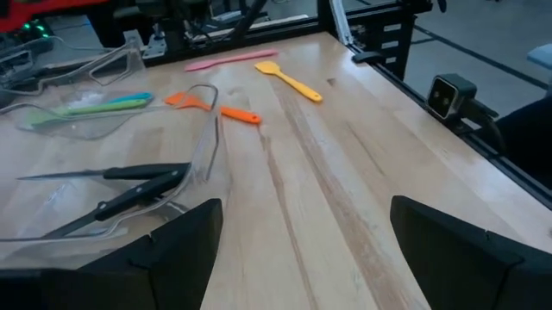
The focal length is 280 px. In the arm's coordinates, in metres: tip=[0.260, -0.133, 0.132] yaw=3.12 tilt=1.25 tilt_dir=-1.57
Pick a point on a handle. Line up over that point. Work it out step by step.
Handle: at (142, 171)
Where the gripper would land: below the picture
Offset right in the picture: about -0.170 m
Offset up in the picture: about 0.159 m
Picture right, in the arm's axes = (cos(yaw), sin(yaw)) = (cos(3.12), sin(3.12)) = (-1.000, 0.022)
Picture up, in the arm's axes = (-sin(yaw), cos(yaw)) = (-0.022, -1.000)
Move = offset right * picture right + offset up * picture up = -0.170 * (-1.000, 0.022) + 0.159 * (-0.022, -1.000) = (0.167, -0.163) m
Goal = tip + move = (0.260, -0.133) + (0.167, -0.163) = (0.427, -0.296) m
Distance to move = sqrt(0.167^2 + (-0.163)^2) = 0.233 m
Lined up to begin with (within 0.02 m)? 0.233 >= 0.02, so no
